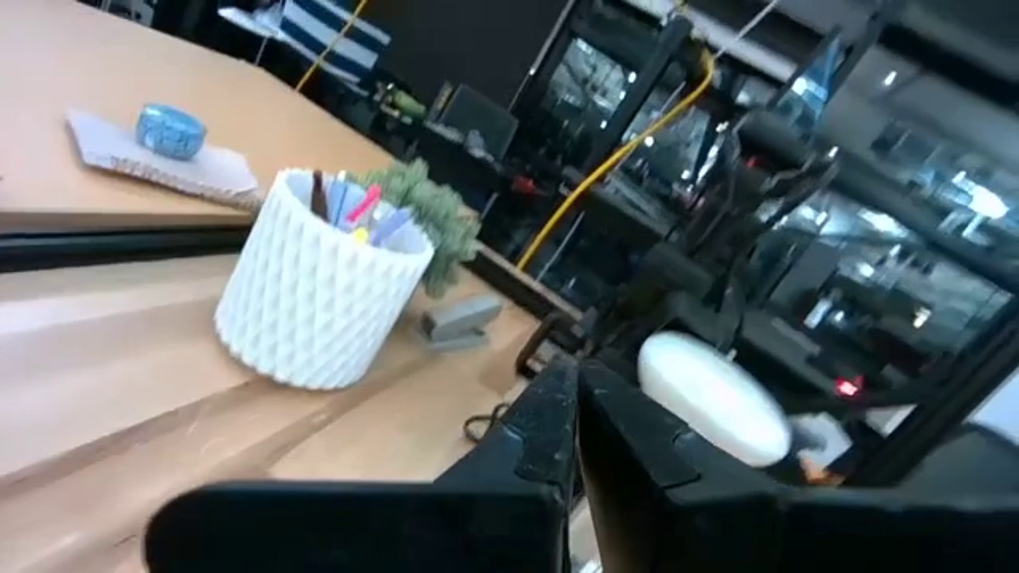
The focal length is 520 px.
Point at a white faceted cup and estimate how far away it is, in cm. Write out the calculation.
Pixel: (320, 287)
Edge pixels: (242, 250), (393, 327)
Apparent size = sqrt((393 - 242)**2 + (327 - 250)**2) = 169 px
True size ~ 11.2 cm
Depth = focal length * true size / apparent size = 520 * 11.2 / 169 = 34.5 cm
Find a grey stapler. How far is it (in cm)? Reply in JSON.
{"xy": [454, 323], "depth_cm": 52.5}
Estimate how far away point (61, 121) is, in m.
0.510
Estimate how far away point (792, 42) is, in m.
2.910
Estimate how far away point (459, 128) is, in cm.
268.7
